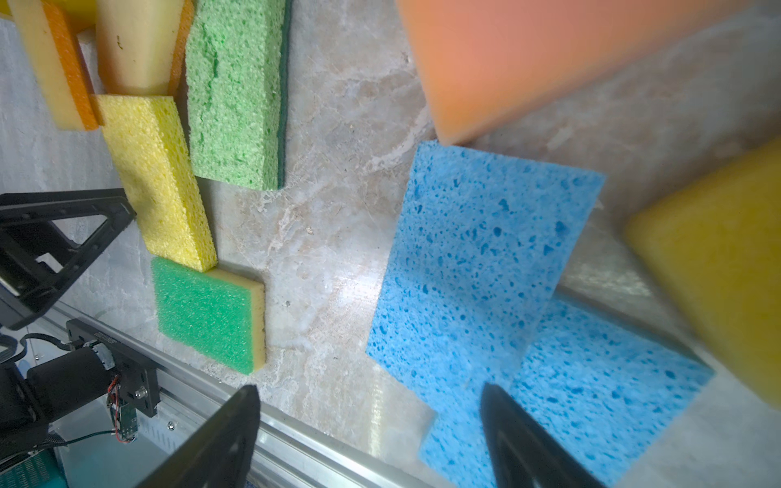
**Question:** How far am I from the yellow sponge located at (139, 120), measured at the fingertips?
A. 8.4 inches
B. 14.2 inches
**Answer:** A. 8.4 inches

**Question:** The orange sponge located at (502, 55): lateral and vertical shift needed to align the TCP?
A. left 2.0 inches; up 3.9 inches
B. right 2.0 inches; up 3.9 inches
C. left 2.0 inches; down 3.9 inches
D. right 2.0 inches; down 3.9 inches
**Answer:** B. right 2.0 inches; up 3.9 inches

**Question:** How far forward along the approach axis does the coarse sponge located at (212, 303) sit relative to the gripper's fingertips?
A. 4.5 inches
B. 9.7 inches
C. 2.1 inches
**Answer:** A. 4.5 inches

**Question:** Is the gripper currently to the right of the coarse sponge located at (212, 303), so that it must move left?
A. No
B. Yes
**Answer:** B. Yes

**Question:** What is the remaining forward travel for the fingers to reach the orange sponge located at (502, 55)?
A. 1.3 inches
B. 2.1 inches
C. 0.4 inches
D. 0.7 inches
**Answer:** B. 2.1 inches

